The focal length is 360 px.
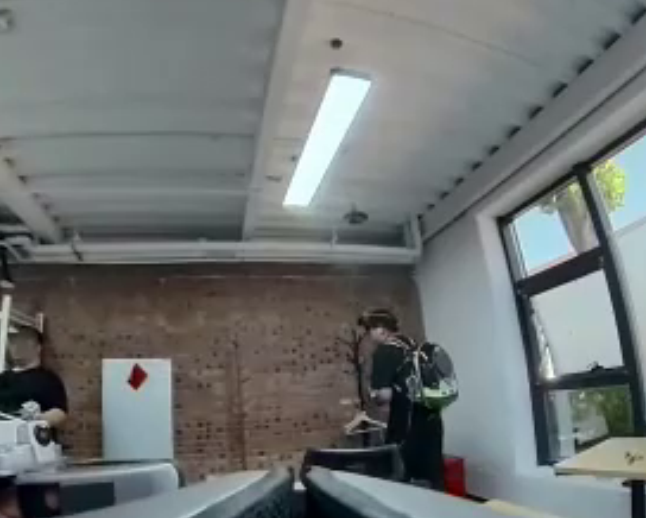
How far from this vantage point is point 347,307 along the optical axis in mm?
3682

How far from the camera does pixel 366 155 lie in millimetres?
2735

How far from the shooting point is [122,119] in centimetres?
203.6

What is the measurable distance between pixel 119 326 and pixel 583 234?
3930mm

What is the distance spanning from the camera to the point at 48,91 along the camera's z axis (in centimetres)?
168.9

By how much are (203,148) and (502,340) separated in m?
2.751

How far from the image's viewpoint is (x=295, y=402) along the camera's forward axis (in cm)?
321.3

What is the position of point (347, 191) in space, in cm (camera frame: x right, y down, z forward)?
(22.2, -60.1, 320.8)

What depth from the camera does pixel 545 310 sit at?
2.748 metres

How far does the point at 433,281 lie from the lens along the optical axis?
3.726 metres

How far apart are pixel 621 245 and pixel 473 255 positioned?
1251 mm

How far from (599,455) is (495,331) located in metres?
1.485

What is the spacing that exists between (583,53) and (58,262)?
431.5 cm

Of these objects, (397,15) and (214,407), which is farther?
(214,407)

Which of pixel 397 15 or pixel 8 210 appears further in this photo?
pixel 8 210

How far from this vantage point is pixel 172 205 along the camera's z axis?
3045mm

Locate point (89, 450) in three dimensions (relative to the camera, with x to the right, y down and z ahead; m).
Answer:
(-2.015, 1.624, 2.508)

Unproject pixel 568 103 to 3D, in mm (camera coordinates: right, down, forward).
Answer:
(1629, -1055, 2109)

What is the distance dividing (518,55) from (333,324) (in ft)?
8.921

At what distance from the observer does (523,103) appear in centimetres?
226.3
